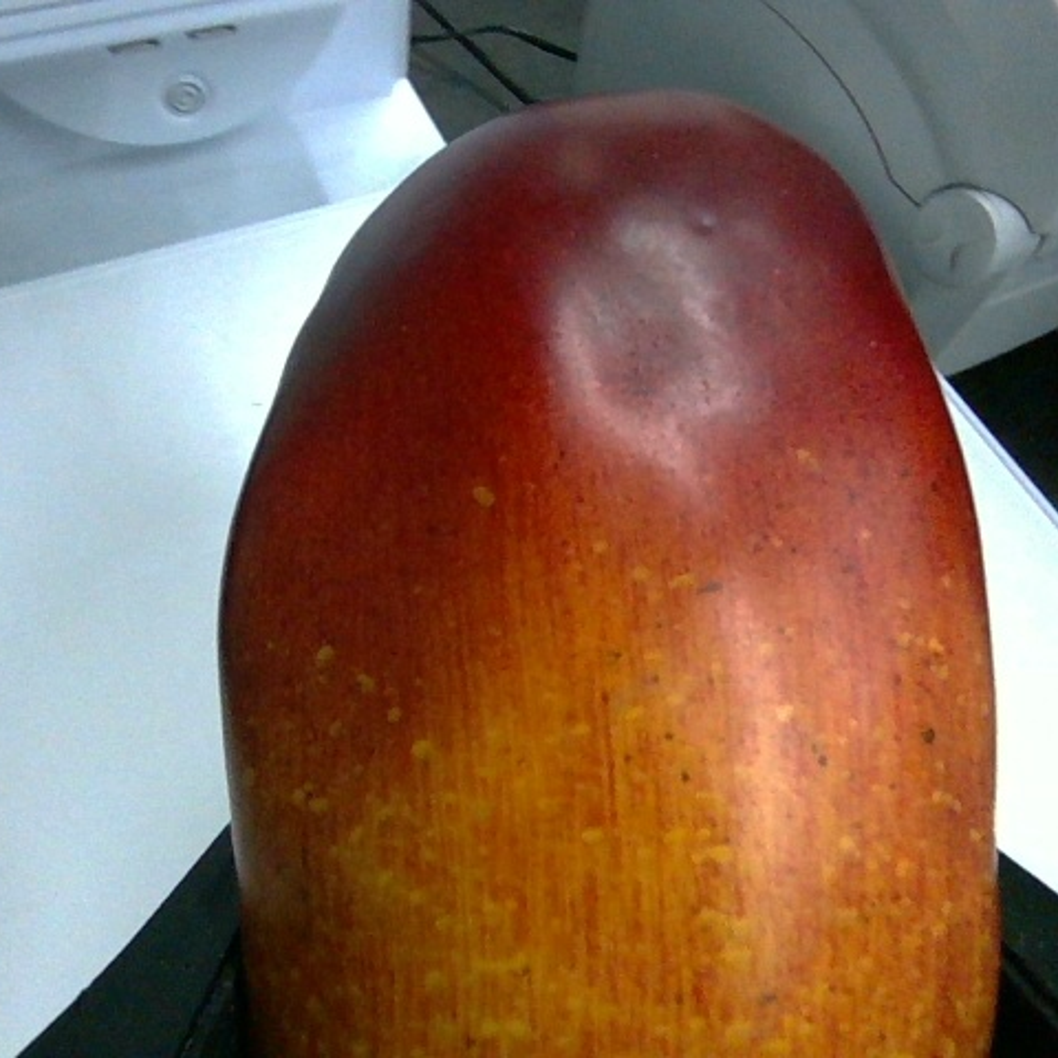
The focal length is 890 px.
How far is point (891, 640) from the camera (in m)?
0.06
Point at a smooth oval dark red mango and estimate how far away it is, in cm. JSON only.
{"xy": [618, 640], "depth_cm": 5.8}
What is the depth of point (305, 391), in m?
0.07
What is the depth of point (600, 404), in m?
0.06
